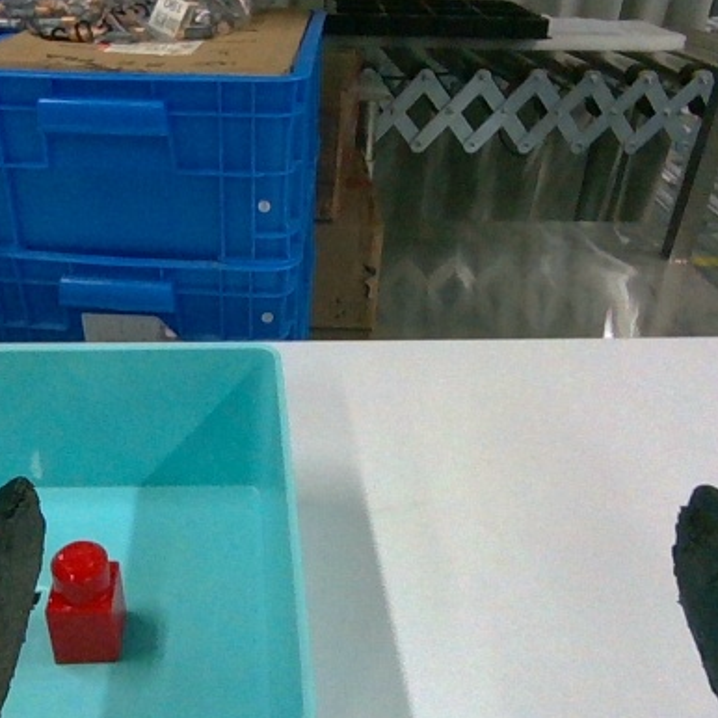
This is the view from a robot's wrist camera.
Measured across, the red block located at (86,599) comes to 3.4 centimeters.
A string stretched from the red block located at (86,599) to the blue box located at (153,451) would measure 12.4 centimeters.
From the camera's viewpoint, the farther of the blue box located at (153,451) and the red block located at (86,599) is the blue box.
